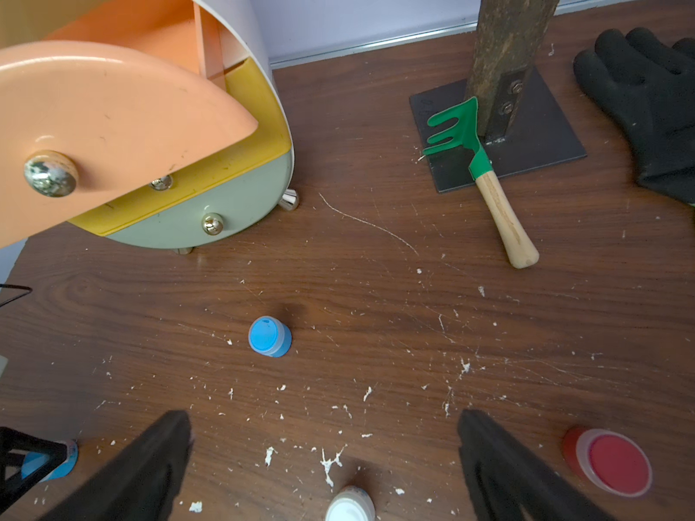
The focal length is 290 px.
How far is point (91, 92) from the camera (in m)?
0.140
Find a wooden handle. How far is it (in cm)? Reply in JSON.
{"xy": [522, 254], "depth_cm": 26.1}
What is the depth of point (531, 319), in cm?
25.6
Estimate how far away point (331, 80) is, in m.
0.452
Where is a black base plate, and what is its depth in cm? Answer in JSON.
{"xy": [539, 143], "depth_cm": 31.1}
